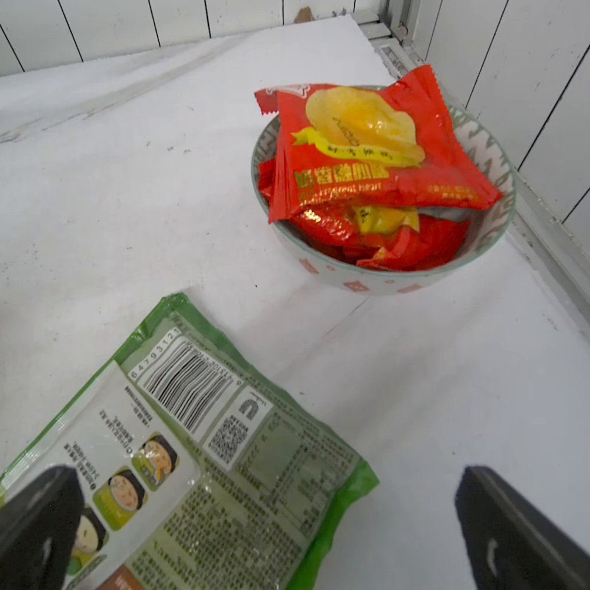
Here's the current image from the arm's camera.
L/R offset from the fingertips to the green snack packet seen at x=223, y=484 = left 19 mm
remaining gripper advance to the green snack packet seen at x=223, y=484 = 38 mm
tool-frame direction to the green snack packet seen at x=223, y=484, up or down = down
